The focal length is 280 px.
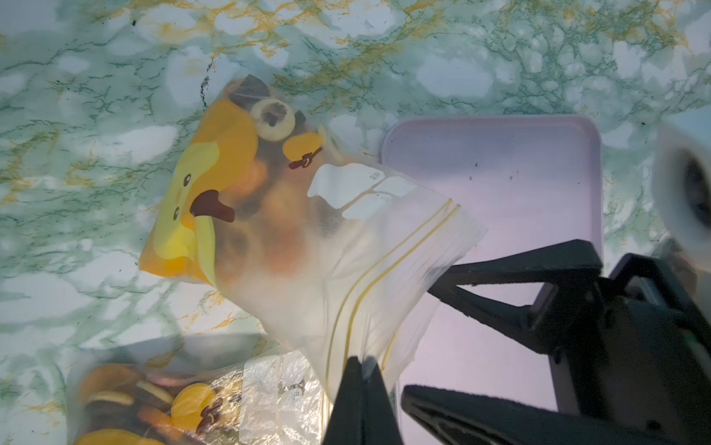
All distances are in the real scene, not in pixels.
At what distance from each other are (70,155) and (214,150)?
0.410ft

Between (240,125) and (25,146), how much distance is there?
0.163 m

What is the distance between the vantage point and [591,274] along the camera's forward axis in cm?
12.9

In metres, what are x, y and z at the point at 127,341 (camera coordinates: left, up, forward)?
(0.182, -0.088, 0.226)

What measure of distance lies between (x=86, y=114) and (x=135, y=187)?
59 millimetres

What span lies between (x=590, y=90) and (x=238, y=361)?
46.8cm

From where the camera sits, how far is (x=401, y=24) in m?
0.260

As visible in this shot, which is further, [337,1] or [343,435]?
[337,1]

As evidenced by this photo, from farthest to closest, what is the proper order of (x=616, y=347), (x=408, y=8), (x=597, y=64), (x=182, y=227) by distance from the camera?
(x=597, y=64), (x=408, y=8), (x=182, y=227), (x=616, y=347)

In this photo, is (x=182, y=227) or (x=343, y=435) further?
(x=182, y=227)

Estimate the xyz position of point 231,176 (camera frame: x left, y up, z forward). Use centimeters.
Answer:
(7.4, 2.6, 16.7)

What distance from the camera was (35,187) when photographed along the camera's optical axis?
20.4cm

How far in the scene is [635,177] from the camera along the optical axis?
1.174 ft

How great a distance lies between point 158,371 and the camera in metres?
0.217

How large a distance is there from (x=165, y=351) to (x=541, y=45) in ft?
1.525

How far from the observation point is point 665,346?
0.101m

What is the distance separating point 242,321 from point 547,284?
228 mm

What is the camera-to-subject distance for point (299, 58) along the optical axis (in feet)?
0.786

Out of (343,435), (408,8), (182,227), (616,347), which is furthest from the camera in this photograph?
(408,8)

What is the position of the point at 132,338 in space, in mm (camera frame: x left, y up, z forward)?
(178, -86, 226)

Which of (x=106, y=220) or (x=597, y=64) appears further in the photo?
(x=597, y=64)

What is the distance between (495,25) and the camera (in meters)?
0.286

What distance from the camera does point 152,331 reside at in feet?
0.751
